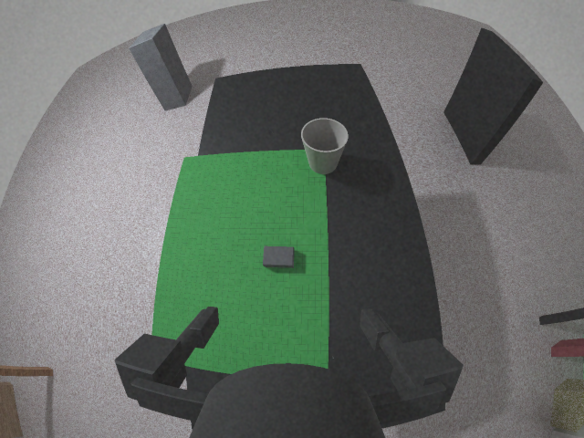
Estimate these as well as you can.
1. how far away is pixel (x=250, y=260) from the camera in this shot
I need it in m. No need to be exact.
about 0.46 meters
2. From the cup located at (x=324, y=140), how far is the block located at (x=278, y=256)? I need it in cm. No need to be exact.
about 27 centimeters
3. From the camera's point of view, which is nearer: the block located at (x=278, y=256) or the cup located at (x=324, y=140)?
the block
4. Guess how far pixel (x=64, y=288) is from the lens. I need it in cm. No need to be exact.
about 127 centimeters
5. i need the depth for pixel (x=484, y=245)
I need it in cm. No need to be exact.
about 119 centimeters
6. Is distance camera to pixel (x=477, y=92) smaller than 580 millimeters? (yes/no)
no
